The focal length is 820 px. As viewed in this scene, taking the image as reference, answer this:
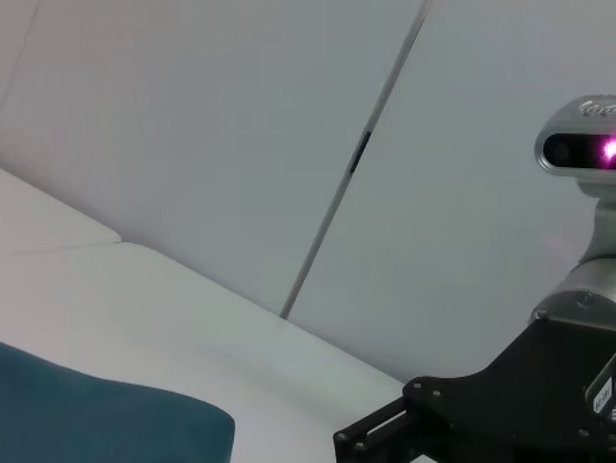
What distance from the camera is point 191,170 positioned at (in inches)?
33.73

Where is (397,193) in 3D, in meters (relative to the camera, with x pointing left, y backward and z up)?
(-0.087, -0.795, 0.037)

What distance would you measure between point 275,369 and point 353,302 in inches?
6.10

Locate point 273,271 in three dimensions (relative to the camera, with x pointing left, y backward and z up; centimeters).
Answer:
(3.5, -83.5, -4.1)

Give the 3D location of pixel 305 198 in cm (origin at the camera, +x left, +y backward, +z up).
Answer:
(0.2, -82.2, 3.3)

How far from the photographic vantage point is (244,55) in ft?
2.733

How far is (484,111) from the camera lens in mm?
766

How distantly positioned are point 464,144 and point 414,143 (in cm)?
4.7

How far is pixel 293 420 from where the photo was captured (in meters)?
0.597

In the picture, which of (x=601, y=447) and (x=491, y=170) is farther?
(x=491, y=170)

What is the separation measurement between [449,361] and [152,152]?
375 mm

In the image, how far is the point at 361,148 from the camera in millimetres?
804

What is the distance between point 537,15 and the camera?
2.454 ft

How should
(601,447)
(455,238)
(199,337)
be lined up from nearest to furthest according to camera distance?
(601,447) < (199,337) < (455,238)

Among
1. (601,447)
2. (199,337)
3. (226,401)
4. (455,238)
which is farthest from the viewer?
(455,238)

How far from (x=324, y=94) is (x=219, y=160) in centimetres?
12.9

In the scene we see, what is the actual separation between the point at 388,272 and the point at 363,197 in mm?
78

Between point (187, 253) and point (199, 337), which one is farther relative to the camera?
point (187, 253)

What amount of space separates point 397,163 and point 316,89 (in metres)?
0.110

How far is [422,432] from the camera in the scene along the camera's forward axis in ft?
1.102

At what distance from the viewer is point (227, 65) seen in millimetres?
839

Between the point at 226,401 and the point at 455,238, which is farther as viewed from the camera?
the point at 455,238

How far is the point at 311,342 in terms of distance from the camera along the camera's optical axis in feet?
2.600
